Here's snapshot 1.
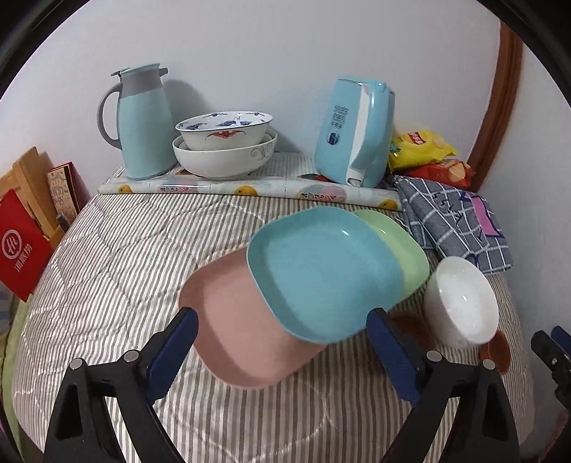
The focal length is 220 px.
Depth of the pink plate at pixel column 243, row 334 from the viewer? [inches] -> 8.0 inches
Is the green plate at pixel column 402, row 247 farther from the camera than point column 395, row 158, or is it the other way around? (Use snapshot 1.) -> point column 395, row 158
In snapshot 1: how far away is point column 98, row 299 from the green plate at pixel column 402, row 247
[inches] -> 17.0 inches
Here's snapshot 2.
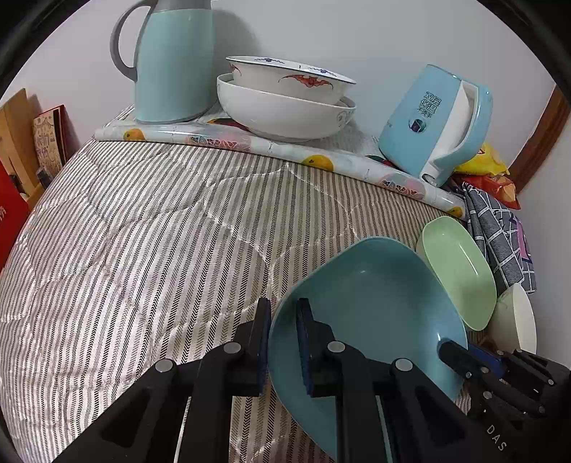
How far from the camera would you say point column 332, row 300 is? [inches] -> 5.6 inches
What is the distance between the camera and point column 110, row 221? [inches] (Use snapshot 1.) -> 11.9 inches
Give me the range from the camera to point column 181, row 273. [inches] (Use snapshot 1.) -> 9.9 inches
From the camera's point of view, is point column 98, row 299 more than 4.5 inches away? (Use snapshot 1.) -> yes
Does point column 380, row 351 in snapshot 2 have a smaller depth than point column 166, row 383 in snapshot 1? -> no
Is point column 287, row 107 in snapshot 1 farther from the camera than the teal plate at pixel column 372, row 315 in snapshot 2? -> yes
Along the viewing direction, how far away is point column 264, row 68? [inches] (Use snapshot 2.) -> 7.4 inches
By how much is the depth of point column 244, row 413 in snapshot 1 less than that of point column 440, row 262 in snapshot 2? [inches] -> 3.1 inches
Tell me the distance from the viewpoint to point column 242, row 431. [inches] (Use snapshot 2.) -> 3.8 inches
